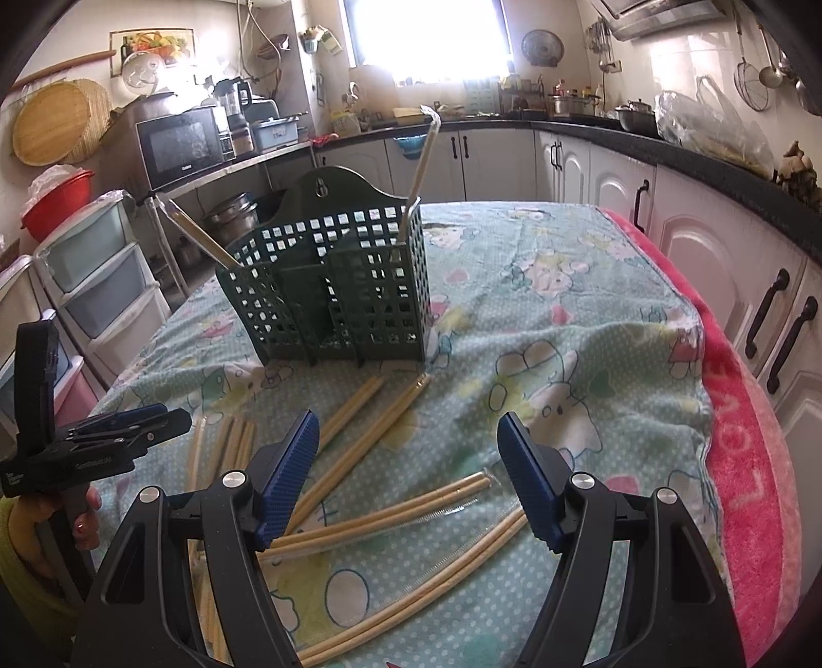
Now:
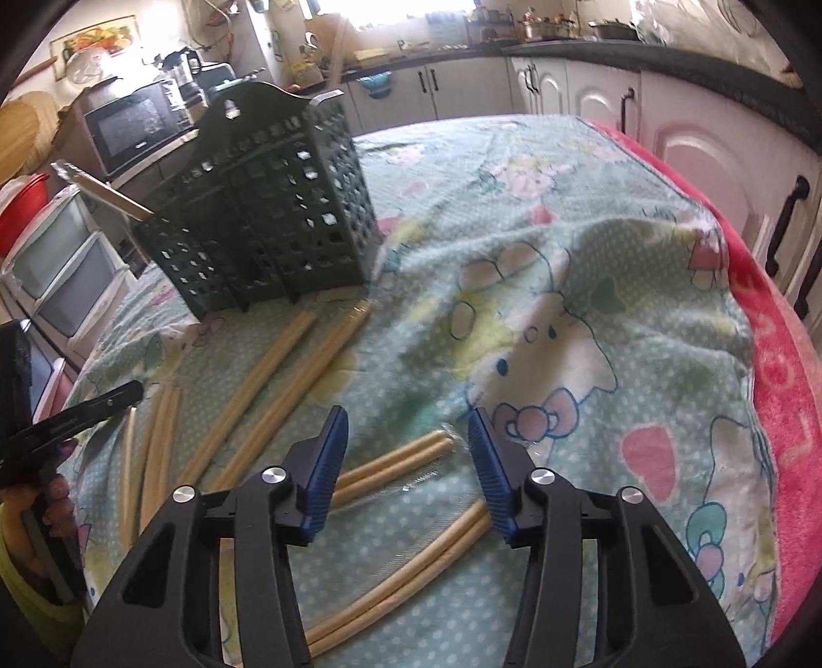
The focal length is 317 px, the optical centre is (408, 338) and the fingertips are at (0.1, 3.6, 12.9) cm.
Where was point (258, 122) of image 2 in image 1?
[344, 206]
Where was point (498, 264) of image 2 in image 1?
[525, 356]
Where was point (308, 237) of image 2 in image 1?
[383, 317]
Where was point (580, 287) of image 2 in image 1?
[583, 378]
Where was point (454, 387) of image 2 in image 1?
[491, 444]
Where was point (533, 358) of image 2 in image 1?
[546, 428]
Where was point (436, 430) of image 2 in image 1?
[479, 472]
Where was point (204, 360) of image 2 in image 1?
[276, 402]
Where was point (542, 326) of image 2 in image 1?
[554, 406]
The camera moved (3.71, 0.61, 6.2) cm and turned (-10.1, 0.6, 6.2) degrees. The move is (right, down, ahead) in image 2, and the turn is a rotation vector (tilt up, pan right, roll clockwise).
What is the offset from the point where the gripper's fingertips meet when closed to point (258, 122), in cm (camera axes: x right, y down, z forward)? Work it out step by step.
Same point in image 1: (344, 206)
Lens distortion: too large to triangulate
Depth by eye ~ 17.6 cm
Right of the camera ~ -11.3 cm
Down from the camera ~ -16.2 cm
Offset = (right, down, depth) - fingertips = (-11.3, -16.2, 17.6) - (0.1, 3.6, 12.9) = (-11.4, -19.8, 4.7) cm
Would closing now pinch that exact spot? no
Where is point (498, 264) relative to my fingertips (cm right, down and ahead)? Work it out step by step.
Same point in image 1: (525, 356)
Lens distortion: too large to triangulate
Depth by eye ~ 17.8 cm
Right of the camera ~ 5.3 cm
Down from the camera ~ -4.4 cm
Offset = (right, down, depth) - fingertips = (5.3, -4.4, 17.8) - (0.1, 3.6, 12.9) = (5.2, -8.0, 4.9) cm
Would closing now pinch that exact spot? no
